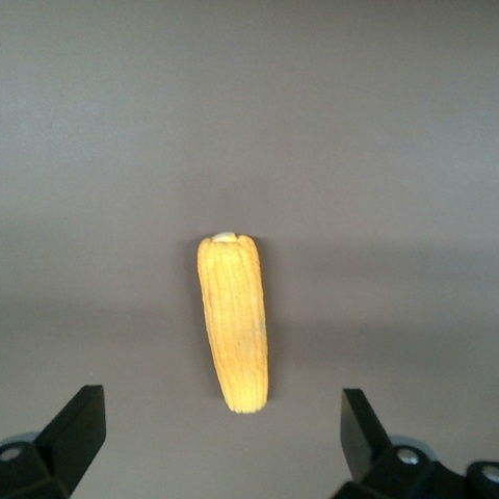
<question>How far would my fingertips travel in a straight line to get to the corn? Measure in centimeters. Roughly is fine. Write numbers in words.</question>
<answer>sixteen centimetres</answer>
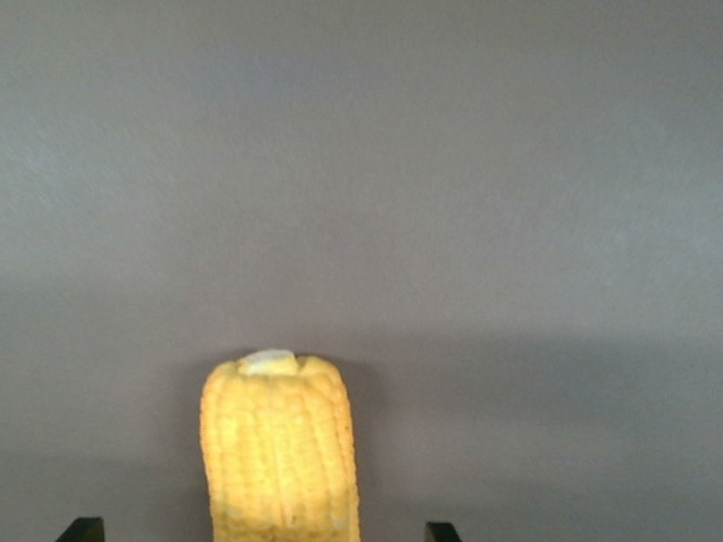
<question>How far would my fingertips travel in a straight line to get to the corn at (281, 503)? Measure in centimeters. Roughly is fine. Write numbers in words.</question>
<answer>one centimetre</answer>
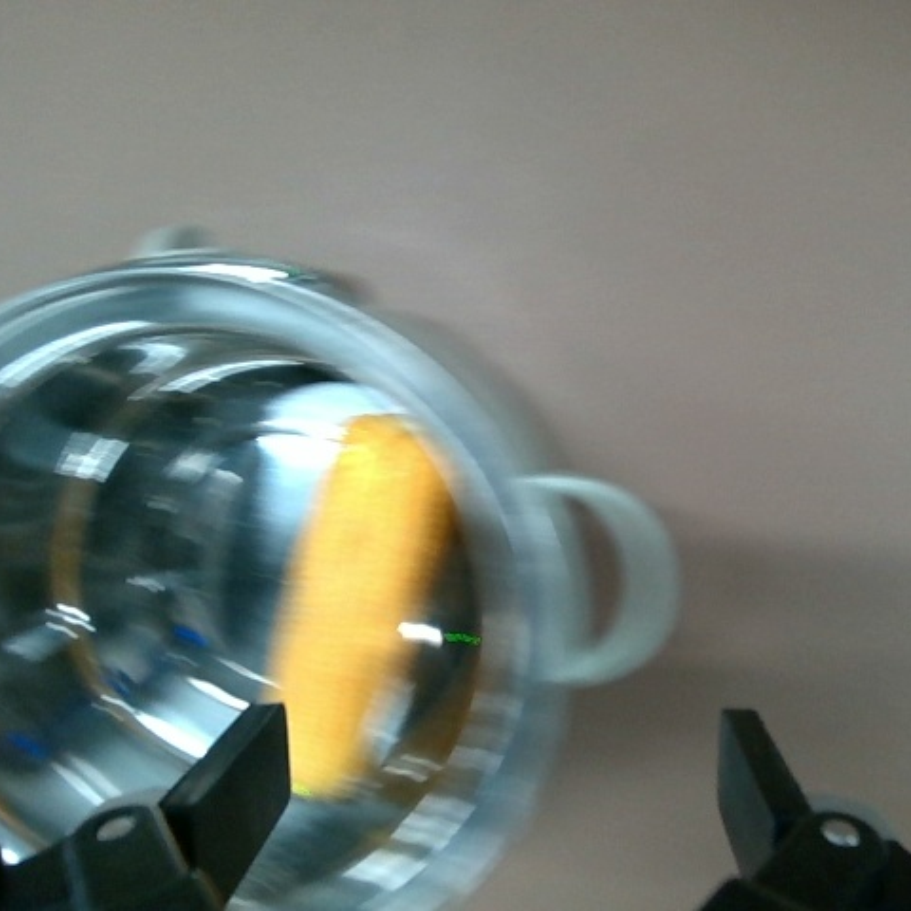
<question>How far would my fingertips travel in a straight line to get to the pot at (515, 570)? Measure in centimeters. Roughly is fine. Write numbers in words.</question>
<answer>seven centimetres</answer>
